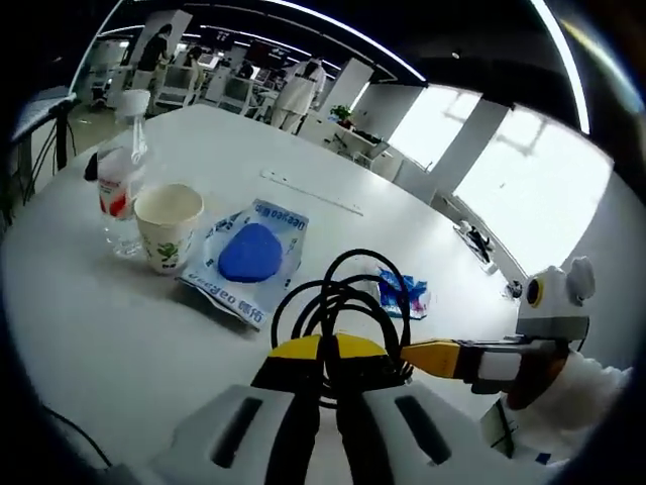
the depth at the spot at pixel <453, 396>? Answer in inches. around 9.3 inches
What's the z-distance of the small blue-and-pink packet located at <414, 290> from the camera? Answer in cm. around 36.9 centimeters
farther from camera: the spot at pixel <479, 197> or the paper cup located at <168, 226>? the spot at pixel <479, 197>
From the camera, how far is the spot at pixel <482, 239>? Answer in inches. around 52.4 inches
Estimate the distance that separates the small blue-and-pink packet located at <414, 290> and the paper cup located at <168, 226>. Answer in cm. around 38.8 centimeters
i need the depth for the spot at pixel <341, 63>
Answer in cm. around 441.0 centimeters
